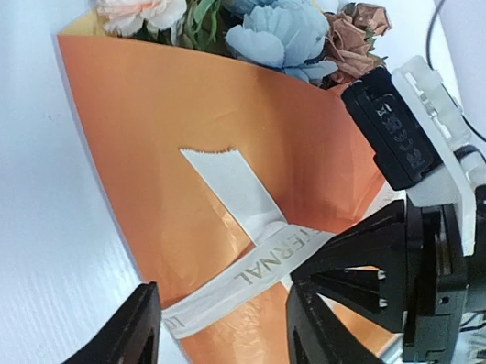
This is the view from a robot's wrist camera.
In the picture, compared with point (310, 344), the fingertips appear higher.
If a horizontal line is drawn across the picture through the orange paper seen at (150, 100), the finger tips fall below it.
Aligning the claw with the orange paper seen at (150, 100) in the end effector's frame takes 0.040 m to the left and 0.038 m up.
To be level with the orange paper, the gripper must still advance 0.086 m.
